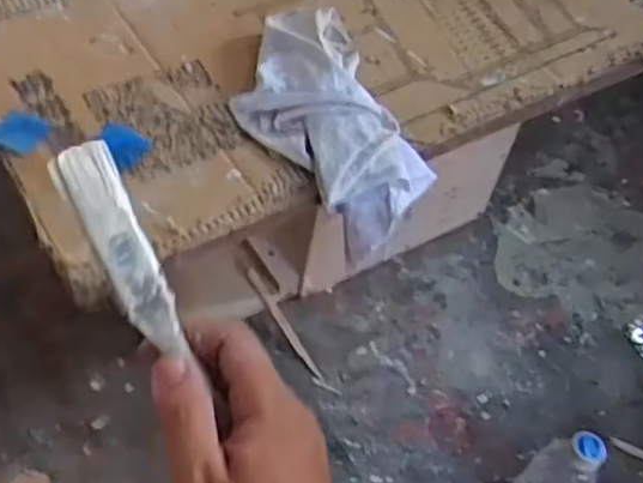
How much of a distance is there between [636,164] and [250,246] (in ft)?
2.282

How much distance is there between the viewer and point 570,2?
2.349ft

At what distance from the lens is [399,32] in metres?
0.664

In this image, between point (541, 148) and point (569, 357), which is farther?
point (541, 148)

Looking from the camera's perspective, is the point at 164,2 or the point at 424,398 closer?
the point at 164,2

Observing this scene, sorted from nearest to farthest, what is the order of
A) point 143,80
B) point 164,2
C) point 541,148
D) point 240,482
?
1. point 240,482
2. point 143,80
3. point 164,2
4. point 541,148

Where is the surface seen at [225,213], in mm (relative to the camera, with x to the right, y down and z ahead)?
(-65, -19, 514)

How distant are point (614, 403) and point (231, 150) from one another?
0.613 meters

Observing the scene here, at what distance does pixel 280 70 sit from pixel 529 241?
1.997 feet

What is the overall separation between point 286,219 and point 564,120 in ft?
1.791

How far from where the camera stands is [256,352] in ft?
1.194

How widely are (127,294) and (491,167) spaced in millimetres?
722

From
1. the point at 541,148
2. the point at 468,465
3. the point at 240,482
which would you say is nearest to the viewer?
the point at 240,482

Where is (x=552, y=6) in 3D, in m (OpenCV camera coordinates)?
(0.216, -0.219, 0.712)

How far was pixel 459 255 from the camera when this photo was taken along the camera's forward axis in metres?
1.041

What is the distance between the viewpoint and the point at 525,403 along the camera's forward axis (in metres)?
0.900

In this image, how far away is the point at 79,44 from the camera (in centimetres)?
60.1

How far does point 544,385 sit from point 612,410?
83mm

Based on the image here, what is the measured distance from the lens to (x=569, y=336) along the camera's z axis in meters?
0.983

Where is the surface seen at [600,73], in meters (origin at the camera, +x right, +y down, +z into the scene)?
(0.240, -0.144, 0.655)

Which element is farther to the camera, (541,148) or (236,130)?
(541,148)

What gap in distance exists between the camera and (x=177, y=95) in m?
0.581

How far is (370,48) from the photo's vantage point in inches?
25.03
